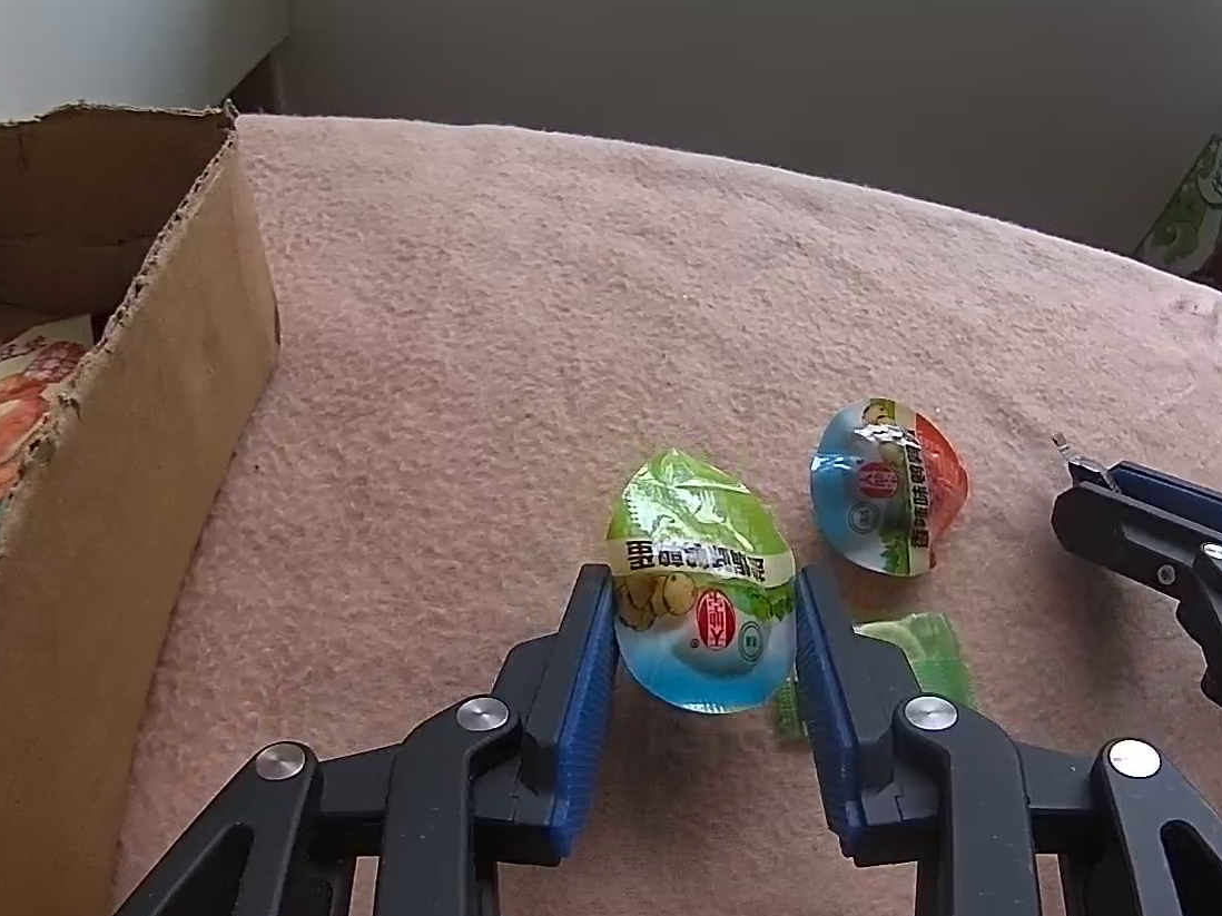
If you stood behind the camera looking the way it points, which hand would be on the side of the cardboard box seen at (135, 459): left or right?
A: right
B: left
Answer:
B
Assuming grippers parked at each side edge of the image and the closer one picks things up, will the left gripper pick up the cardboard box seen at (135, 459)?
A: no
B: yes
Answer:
B
